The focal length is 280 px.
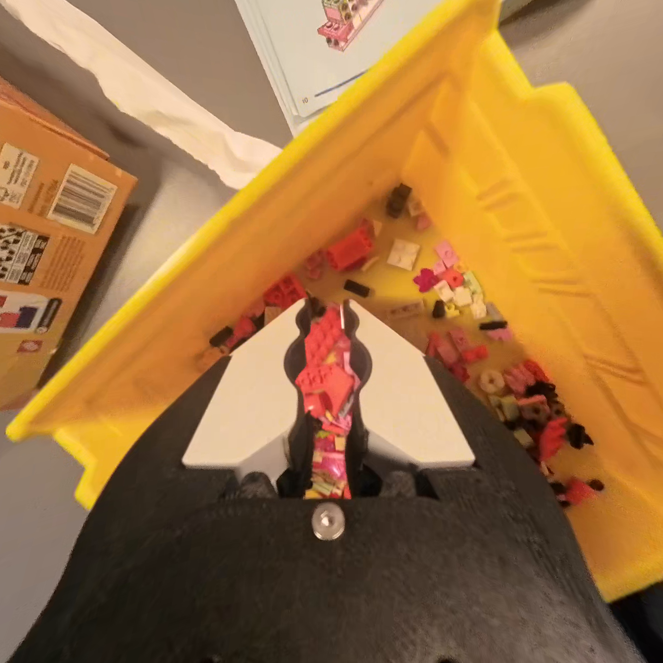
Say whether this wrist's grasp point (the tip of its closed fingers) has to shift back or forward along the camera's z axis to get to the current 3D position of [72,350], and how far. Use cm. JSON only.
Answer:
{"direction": "forward", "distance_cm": 5.8}

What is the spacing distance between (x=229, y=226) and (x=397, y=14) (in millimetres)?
169

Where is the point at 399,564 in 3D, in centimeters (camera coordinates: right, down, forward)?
(1.1, 3.8, 4.5)

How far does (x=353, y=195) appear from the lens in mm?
141

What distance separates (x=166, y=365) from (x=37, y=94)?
0.188 meters

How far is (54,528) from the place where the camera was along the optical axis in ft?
0.818

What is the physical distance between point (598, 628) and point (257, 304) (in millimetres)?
182

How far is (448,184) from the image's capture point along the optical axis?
13.6 cm

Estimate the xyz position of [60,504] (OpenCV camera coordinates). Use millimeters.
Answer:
(-237, 151, 243)

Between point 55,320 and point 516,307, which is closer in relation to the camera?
point 516,307

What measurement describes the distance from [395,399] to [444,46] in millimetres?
103

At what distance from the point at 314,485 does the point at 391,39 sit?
28.5 cm

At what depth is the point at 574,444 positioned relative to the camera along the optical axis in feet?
0.632

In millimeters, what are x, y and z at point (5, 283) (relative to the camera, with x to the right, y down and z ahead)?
(-183, -27, 156)

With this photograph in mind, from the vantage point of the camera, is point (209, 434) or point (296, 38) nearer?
point (209, 434)

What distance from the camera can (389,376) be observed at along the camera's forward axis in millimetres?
87

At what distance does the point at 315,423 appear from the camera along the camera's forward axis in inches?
7.89

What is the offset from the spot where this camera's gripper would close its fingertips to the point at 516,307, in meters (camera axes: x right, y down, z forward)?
(0.107, 0.001, 0.009)

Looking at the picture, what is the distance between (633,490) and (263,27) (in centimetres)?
37.6

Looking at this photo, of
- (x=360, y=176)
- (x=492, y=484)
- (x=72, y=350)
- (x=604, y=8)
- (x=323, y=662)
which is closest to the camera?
(x=323, y=662)

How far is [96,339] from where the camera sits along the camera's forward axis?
0.095 m

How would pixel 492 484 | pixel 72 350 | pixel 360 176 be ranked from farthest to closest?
pixel 72 350 → pixel 360 176 → pixel 492 484

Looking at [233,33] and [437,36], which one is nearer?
[437,36]

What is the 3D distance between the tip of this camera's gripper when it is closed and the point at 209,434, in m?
0.097

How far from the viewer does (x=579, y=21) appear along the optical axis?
14.9 cm

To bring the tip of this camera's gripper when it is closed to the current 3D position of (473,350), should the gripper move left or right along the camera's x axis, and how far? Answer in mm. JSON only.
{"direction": "right", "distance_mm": 95}

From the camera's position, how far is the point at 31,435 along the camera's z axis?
111mm
